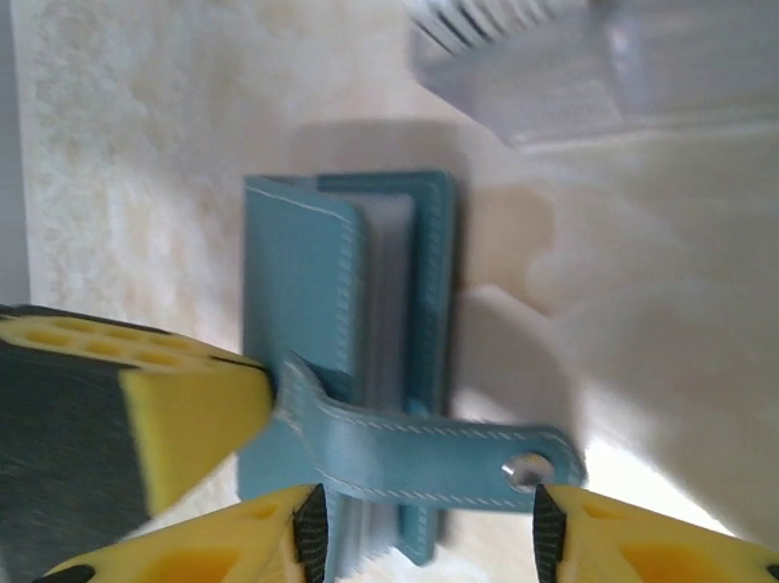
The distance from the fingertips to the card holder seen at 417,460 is 0.6 inches.
